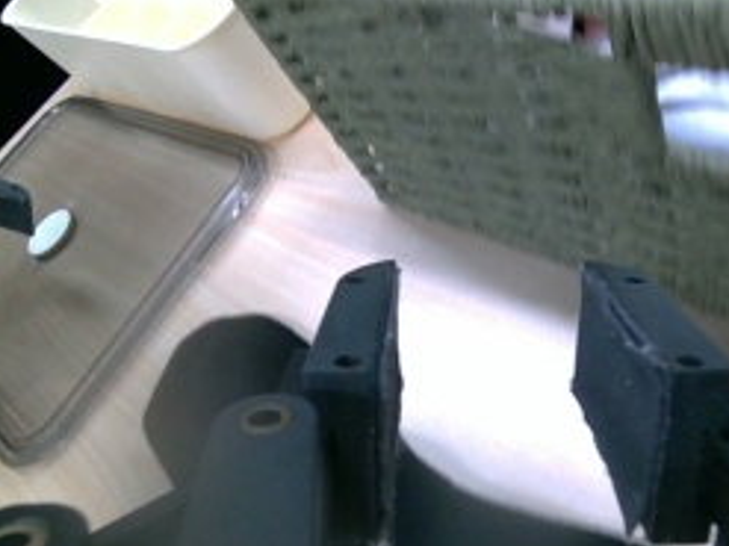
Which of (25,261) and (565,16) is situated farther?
(25,261)

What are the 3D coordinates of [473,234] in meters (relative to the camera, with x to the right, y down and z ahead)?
(0.046, -0.016, 0.263)

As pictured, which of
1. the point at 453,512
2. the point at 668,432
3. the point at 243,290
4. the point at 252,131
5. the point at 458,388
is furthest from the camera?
the point at 252,131

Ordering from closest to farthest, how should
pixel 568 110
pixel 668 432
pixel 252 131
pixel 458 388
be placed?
pixel 668 432
pixel 568 110
pixel 458 388
pixel 252 131

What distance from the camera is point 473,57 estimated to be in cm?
16.6

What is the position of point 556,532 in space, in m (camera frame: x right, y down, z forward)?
(0.058, 0.078, 0.187)

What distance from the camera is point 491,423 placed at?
216mm

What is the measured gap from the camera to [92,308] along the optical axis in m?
0.370

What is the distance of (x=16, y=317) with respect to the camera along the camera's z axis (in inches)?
15.89

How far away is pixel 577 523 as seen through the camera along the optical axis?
18.5 centimetres

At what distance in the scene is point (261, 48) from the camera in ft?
1.084

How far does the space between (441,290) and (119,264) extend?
20.9 cm

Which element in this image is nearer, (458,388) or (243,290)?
(458,388)

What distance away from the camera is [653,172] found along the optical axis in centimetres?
15.7

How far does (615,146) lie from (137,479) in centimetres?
23.9

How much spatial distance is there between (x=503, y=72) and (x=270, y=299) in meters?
0.175

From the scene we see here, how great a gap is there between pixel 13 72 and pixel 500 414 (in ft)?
4.440

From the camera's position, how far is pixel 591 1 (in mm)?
126

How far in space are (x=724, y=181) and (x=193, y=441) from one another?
0.750 ft

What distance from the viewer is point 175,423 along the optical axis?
0.292 m

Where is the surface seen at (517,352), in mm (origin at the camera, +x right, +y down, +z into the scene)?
(55, 28, 224)

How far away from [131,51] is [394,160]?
18.7 centimetres
